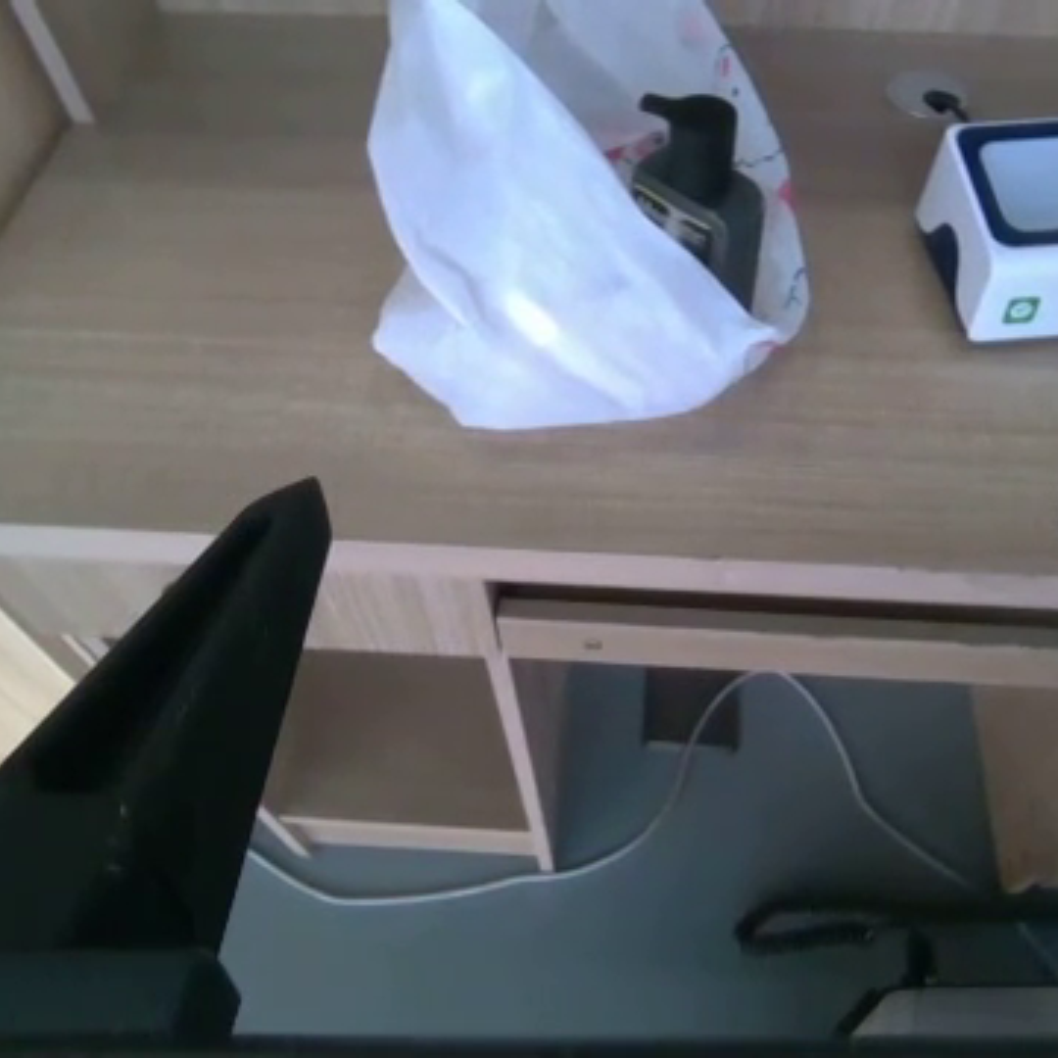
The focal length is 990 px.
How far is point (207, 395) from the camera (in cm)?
50.8
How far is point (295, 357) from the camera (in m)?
0.52
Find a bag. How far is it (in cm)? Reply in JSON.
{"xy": [559, 321], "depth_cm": 45.2}
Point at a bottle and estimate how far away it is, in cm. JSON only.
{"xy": [697, 195], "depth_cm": 44.2}
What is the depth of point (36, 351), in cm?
52.7
